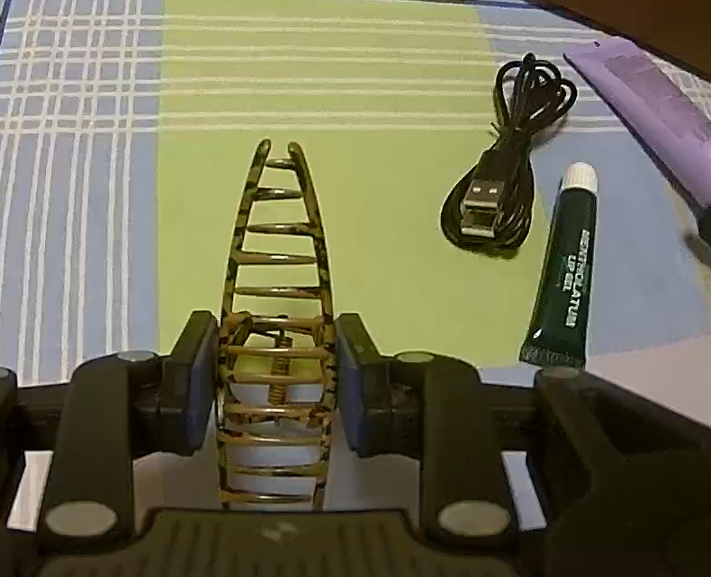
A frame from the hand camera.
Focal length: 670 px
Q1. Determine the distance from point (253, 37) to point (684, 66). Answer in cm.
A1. 22 cm.

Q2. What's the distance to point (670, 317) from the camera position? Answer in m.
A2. 0.25 m.

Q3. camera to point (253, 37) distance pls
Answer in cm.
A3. 26 cm.

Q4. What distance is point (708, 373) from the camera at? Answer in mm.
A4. 243 mm.

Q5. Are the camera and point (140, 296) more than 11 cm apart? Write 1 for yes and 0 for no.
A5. 1

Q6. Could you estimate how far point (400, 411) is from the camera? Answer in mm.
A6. 102 mm.

